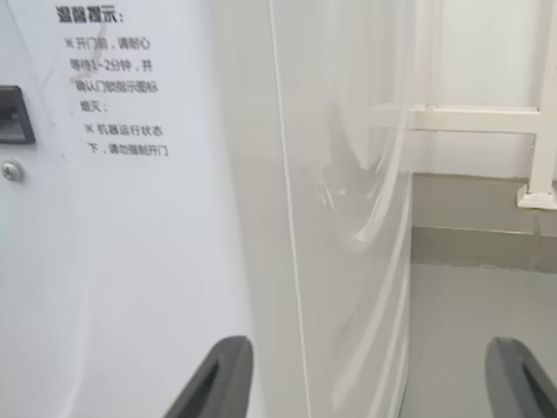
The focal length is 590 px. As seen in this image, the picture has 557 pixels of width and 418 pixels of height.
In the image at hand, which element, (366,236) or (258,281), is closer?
(258,281)

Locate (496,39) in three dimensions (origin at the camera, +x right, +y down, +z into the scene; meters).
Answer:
(0.396, -0.309, 1.098)

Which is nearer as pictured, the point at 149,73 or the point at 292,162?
the point at 149,73

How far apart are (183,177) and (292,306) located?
0.309 feet

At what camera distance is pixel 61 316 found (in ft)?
0.926

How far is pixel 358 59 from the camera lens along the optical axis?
37.4 cm

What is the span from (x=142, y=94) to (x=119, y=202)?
0.136 feet

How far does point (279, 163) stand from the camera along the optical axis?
248 millimetres

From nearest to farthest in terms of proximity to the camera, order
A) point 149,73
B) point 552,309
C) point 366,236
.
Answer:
point 149,73
point 366,236
point 552,309

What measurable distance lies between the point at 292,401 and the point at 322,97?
0.497 feet

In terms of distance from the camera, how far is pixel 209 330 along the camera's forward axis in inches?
9.21

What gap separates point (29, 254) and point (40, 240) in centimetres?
1.2

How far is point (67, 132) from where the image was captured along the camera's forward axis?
0.217 meters

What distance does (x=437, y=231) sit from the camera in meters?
1.071

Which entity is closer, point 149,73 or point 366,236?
point 149,73

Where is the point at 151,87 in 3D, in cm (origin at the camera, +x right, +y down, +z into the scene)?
(-4.0, -3.7, 20.1)

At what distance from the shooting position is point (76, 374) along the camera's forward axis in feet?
0.894

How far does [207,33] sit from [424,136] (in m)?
1.088

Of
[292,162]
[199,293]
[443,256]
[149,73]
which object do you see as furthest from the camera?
[443,256]

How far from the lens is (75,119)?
0.702ft

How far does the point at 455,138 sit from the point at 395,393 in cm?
68.3

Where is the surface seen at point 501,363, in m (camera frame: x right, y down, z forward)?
(0.037, 0.025, 0.093)

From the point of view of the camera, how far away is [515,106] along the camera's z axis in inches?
43.65
